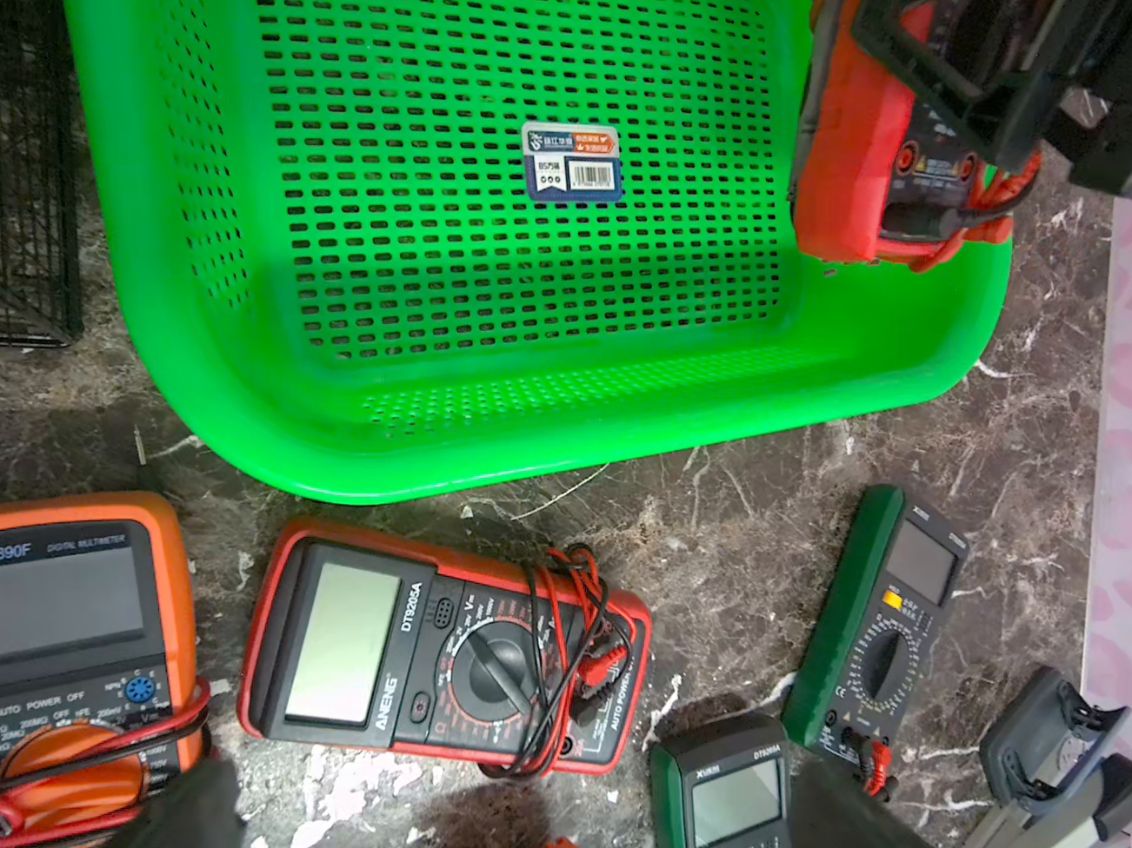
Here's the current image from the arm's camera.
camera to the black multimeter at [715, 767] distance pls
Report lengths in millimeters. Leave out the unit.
329

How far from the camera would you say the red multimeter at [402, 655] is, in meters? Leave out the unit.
0.253

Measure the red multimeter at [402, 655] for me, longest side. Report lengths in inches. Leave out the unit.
7.2

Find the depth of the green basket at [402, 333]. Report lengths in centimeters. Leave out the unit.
26.4

